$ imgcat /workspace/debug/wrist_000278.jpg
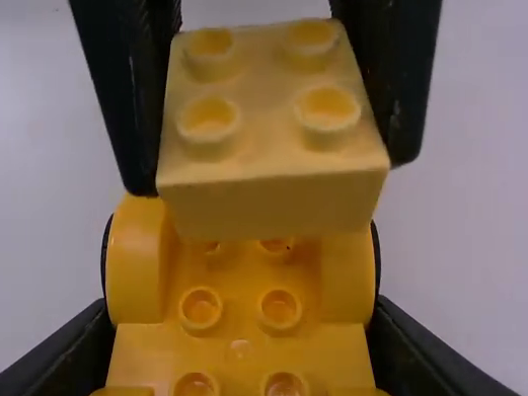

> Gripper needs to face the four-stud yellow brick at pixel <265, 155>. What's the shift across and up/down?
right 0.1 inches, then up 2.0 inches
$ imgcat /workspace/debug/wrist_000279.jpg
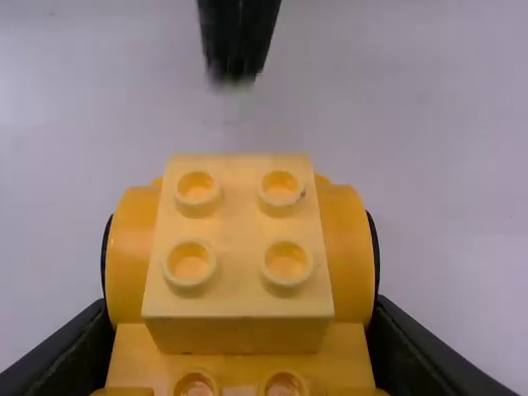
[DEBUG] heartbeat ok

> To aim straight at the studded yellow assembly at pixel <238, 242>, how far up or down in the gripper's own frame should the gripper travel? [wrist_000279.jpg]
up 1.2 inches
